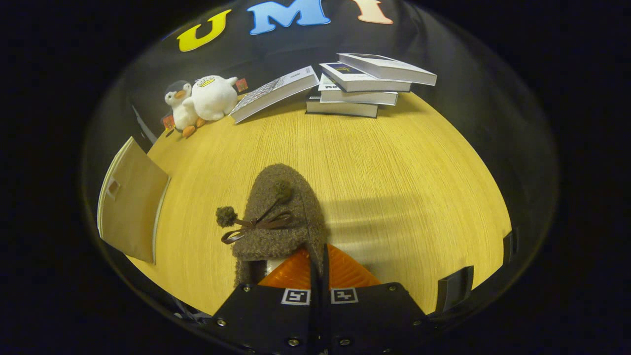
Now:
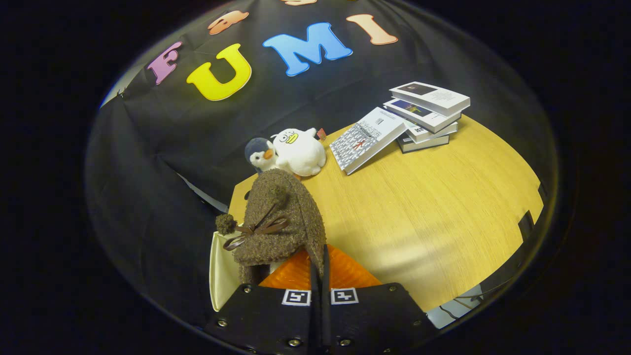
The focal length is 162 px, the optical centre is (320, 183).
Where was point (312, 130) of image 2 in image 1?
[233, 79]
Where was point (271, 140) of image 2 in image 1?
[192, 83]
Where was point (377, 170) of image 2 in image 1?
[260, 126]
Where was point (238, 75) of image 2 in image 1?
[212, 32]
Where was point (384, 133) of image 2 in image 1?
[284, 84]
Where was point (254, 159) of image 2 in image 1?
[167, 97]
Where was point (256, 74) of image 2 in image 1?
[225, 32]
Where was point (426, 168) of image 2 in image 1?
[315, 133]
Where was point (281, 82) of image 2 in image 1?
[242, 39]
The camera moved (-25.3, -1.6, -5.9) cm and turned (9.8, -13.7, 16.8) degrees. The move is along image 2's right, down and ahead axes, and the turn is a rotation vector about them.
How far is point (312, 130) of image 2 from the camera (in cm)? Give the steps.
Same point in image 1: (233, 79)
Lens distortion: too large to triangulate
Estimated depth ≈ 55.5 cm
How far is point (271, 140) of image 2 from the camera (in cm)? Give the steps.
Same point in image 1: (192, 83)
Lens distortion: too large to triangulate
Estimated depth ≈ 54.0 cm
